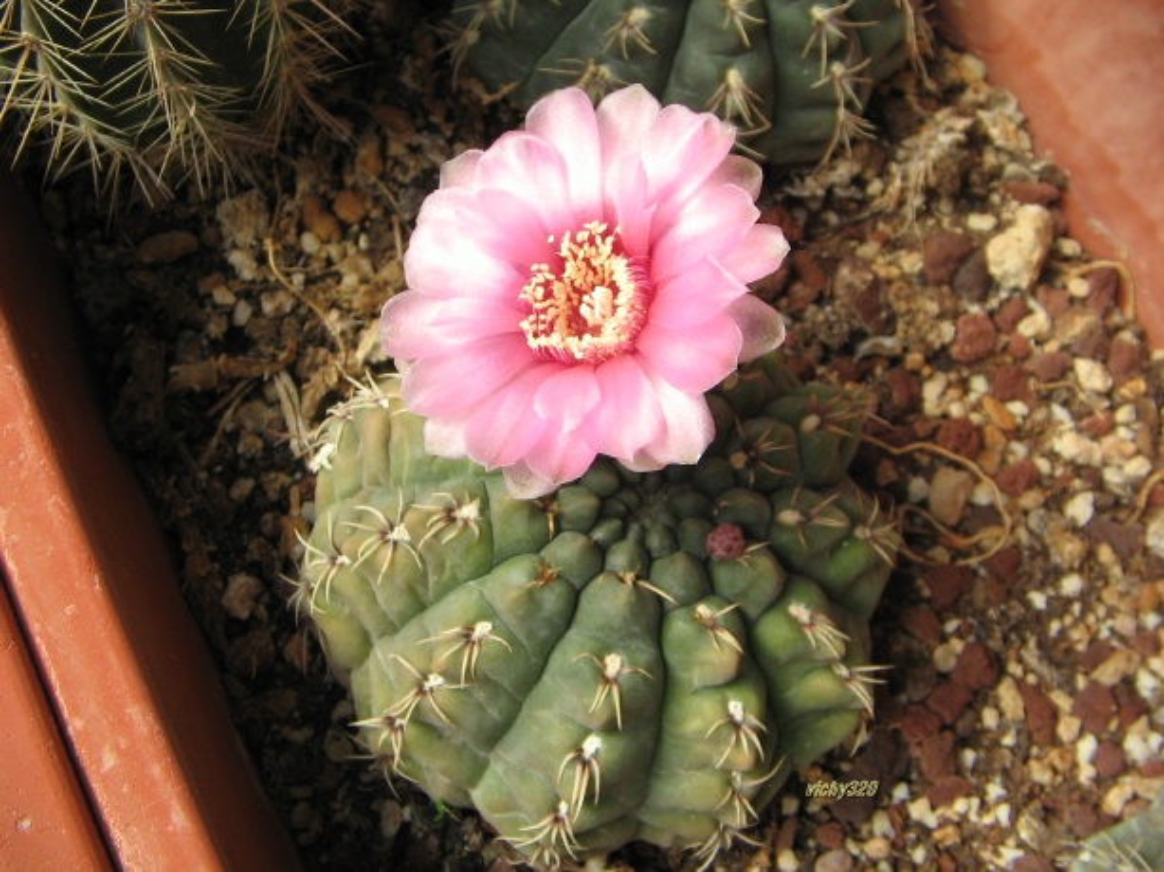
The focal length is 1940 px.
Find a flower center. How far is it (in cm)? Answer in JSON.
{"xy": [586, 300], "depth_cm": 26.1}
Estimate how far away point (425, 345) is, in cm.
26.1
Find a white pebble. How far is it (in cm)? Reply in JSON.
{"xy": [1020, 249], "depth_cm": 34.8}
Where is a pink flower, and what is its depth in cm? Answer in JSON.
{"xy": [582, 290], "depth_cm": 26.2}
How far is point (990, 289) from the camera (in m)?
0.351
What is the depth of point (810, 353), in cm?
34.1
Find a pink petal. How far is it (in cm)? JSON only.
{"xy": [465, 376], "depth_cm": 25.7}
